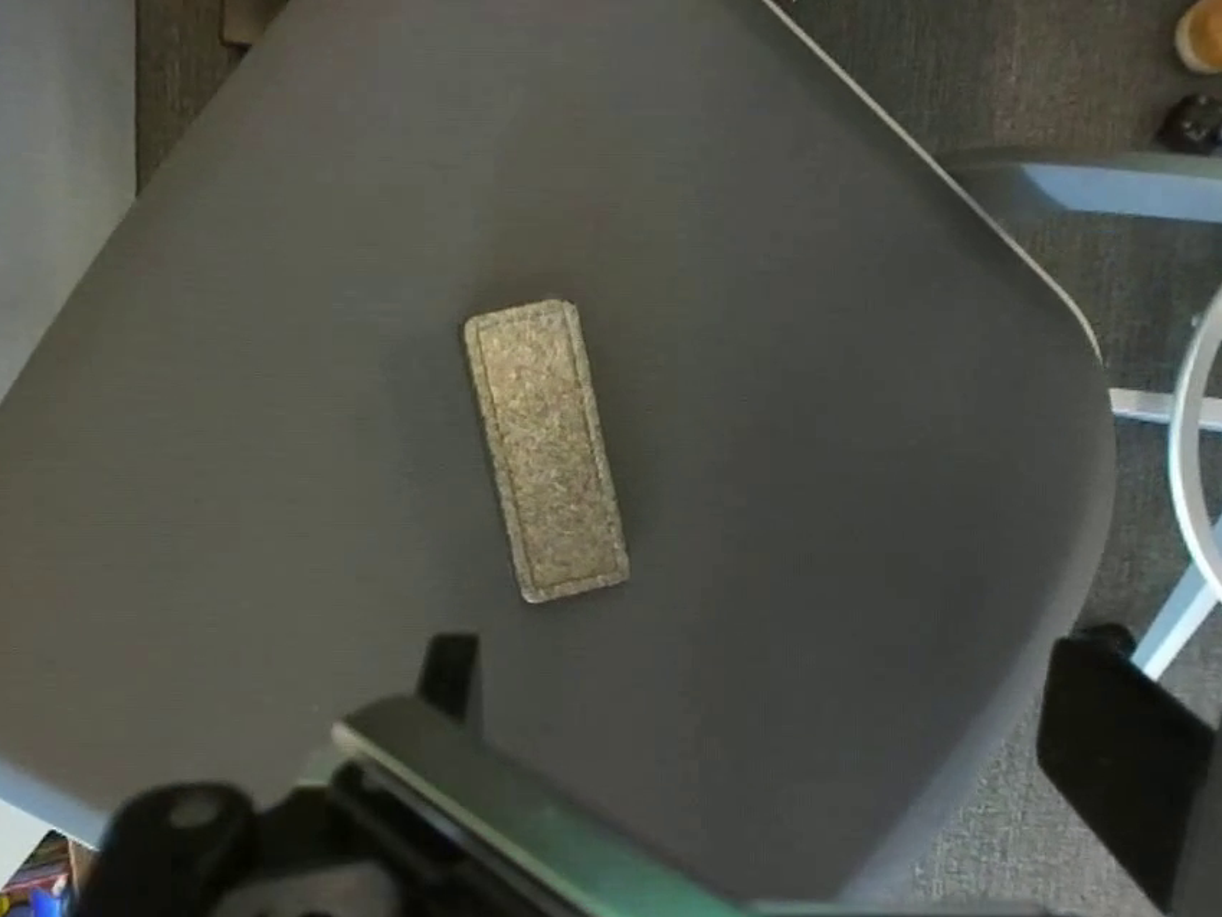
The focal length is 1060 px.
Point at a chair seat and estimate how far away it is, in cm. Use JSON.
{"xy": [288, 432], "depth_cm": 46.7}
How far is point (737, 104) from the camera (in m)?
0.454
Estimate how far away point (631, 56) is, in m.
0.450
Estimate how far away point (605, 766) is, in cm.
49.5
